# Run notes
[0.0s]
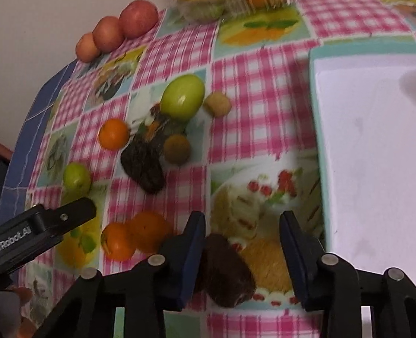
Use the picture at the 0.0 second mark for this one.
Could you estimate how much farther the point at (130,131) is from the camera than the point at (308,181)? 0.108 m
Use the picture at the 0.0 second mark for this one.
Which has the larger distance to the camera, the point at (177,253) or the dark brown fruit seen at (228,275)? The dark brown fruit seen at (228,275)
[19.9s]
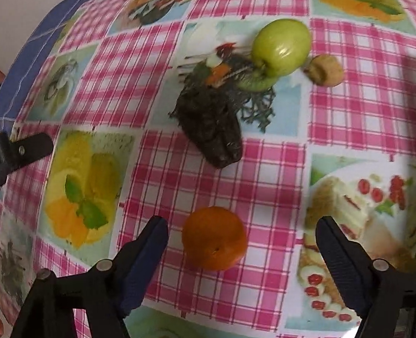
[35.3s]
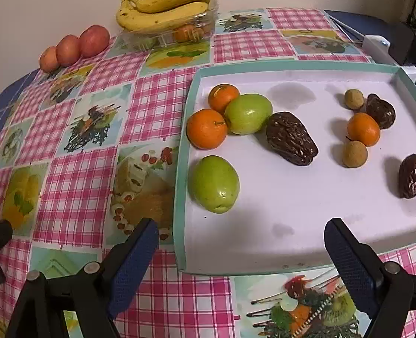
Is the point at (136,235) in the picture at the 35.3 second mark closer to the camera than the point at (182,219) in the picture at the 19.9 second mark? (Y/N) Y
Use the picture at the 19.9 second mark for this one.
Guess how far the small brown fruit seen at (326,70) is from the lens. 0.124 m
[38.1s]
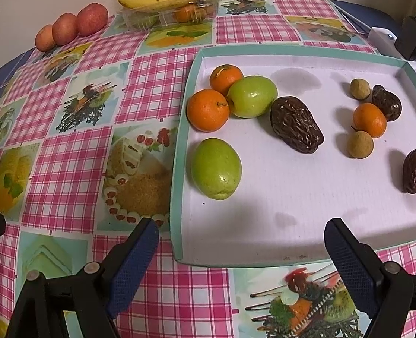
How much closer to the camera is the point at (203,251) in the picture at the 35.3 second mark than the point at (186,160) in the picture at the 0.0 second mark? 0.029 m
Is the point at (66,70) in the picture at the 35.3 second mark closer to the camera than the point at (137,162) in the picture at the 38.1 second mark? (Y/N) N
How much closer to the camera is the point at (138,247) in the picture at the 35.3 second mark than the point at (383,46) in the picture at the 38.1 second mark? 0.151 m
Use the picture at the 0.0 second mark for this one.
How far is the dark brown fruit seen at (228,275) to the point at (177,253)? 0.057 m
